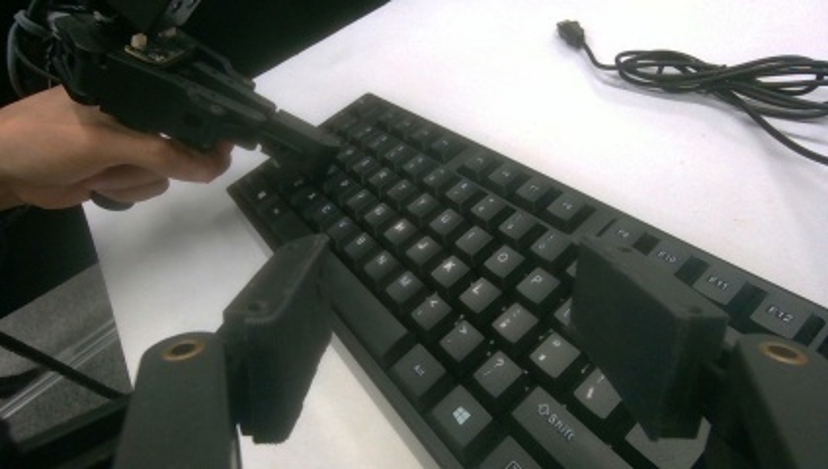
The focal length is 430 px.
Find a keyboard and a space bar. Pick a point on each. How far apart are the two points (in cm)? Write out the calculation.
Keyboard: at (455, 229), depth ~ 20.3 cm
Space bar: at (387, 339), depth ~ 17.4 cm
Difference across the image ~ 5.5 cm
Depth difference = 20.3 - 17.4 = 2.9 cm
Straight-line distance = sqrt(difference across the image**2 + depth difference**2) = sqrt(5.5**2 + 2.9**2) = 6.2 cm
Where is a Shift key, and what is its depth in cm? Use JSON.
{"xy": [567, 444], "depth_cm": 13.2}
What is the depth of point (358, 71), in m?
0.40
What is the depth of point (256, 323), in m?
0.07
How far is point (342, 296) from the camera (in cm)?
19.8
